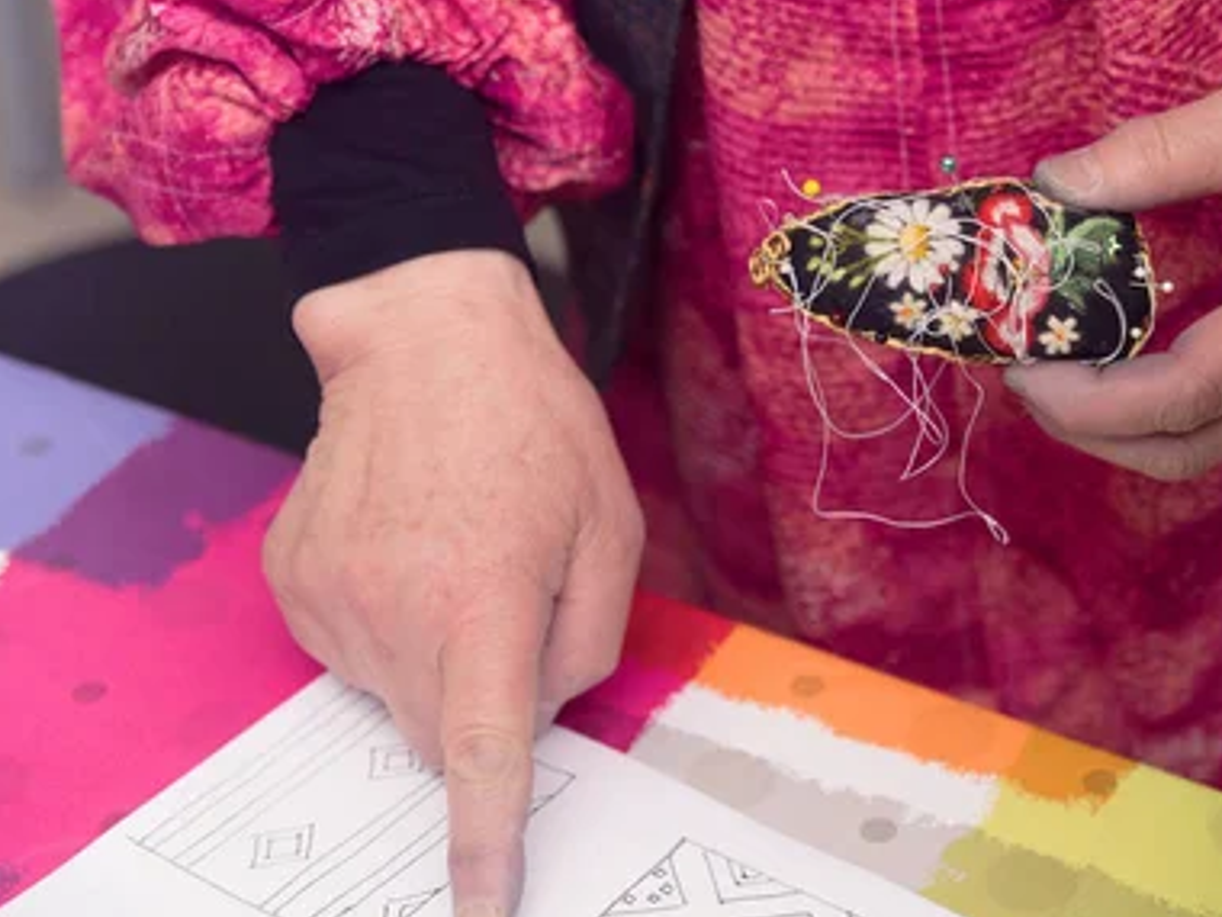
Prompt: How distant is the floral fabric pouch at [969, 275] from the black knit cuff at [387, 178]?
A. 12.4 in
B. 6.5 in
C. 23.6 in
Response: B.

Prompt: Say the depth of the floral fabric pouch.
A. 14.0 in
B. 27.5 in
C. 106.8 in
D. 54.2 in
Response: B.

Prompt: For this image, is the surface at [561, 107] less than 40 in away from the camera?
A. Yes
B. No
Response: A.

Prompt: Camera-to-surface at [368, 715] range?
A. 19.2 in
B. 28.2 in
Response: B.

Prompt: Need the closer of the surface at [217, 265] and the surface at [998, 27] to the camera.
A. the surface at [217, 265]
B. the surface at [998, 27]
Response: B.

